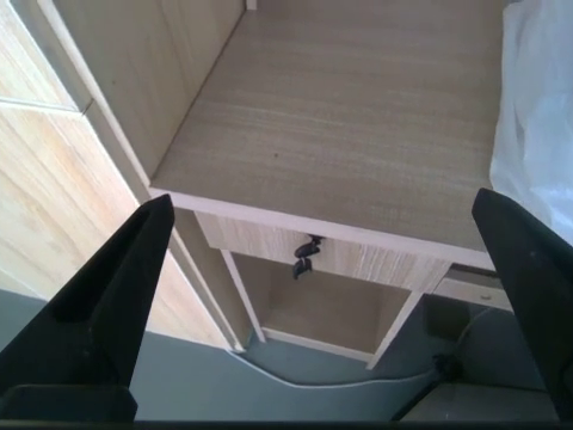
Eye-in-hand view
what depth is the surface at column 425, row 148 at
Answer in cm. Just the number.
42.2
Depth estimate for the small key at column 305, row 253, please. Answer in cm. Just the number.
42.0
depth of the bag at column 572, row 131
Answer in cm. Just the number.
28.8
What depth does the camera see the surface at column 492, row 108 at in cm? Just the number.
45.2
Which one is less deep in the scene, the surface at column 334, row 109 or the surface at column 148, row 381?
surface at column 334, row 109
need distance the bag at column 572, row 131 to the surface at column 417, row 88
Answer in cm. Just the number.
21.5
